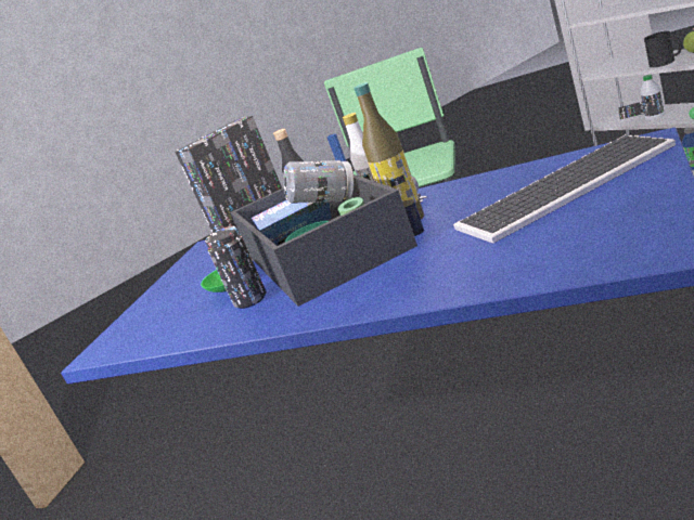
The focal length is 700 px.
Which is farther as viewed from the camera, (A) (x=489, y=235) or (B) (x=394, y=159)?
(B) (x=394, y=159)

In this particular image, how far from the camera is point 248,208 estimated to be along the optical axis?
63.07 inches

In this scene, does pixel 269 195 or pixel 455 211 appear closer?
pixel 455 211

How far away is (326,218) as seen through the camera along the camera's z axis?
1614mm

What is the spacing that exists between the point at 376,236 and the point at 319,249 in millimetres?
115

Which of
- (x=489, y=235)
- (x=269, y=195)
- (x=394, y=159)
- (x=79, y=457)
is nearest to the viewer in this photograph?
(x=489, y=235)

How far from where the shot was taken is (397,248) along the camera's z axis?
134.3cm

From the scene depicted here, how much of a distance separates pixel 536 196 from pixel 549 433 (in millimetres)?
768

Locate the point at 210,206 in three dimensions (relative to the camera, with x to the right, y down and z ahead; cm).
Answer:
(-30.7, -12.1, 159.0)

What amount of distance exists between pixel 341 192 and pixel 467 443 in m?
0.829

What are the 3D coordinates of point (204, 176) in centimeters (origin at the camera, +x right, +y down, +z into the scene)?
(-31.7, -18.7, 156.3)

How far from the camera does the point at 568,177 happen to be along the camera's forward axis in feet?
4.454

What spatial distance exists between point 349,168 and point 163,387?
1.707 meters

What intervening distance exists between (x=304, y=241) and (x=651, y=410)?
105.6cm

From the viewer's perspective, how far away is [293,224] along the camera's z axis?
1.563 metres

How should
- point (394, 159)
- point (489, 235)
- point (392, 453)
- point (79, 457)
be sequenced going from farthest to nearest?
point (79, 457) > point (392, 453) > point (394, 159) > point (489, 235)

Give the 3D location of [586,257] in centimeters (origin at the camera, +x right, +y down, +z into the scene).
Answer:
(36.8, -0.4, 108.4)

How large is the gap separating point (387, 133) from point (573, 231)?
426 mm

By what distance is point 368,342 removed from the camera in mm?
2582

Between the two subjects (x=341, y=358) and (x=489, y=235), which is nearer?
(x=489, y=235)

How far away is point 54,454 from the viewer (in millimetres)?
2410

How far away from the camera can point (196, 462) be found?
7.459ft

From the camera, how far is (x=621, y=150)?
138.6 cm
